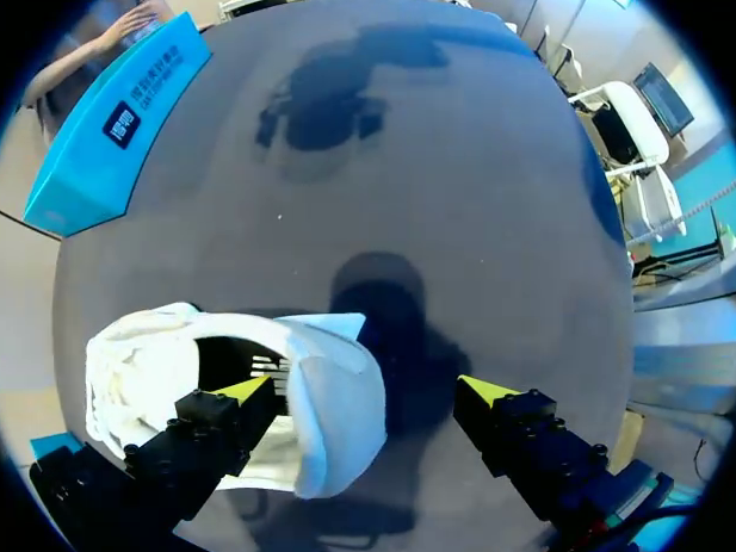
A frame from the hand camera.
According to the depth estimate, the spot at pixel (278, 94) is 23.0 cm from the camera.
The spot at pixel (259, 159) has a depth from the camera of 20.9 cm.
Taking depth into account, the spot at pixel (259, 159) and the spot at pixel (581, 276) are 33.6 cm apart.
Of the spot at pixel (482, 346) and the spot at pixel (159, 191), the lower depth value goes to the spot at pixel (482, 346).
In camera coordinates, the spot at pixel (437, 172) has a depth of 20.4 cm.
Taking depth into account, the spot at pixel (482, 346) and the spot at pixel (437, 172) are 15.1 cm apart.
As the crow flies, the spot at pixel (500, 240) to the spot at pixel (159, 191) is 36.3 cm.
